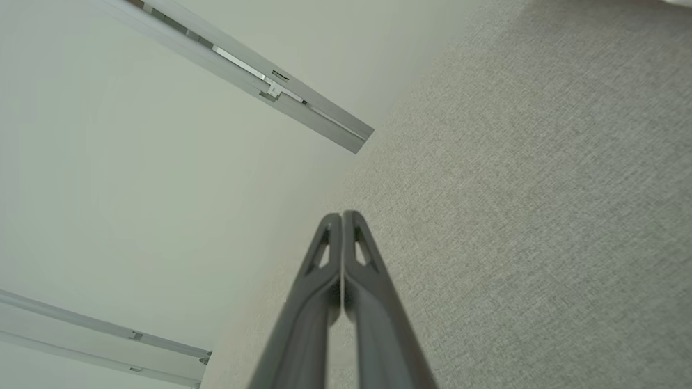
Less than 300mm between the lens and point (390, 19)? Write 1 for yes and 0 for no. 0
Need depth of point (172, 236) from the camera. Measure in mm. Maybe 915mm.
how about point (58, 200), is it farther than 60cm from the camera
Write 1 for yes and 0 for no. 1
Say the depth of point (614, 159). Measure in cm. Roughly 17.3cm from the viewpoint.
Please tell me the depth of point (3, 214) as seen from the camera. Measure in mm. About 833mm from the camera.
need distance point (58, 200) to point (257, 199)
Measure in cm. Roughly 50.3cm in a straight line.
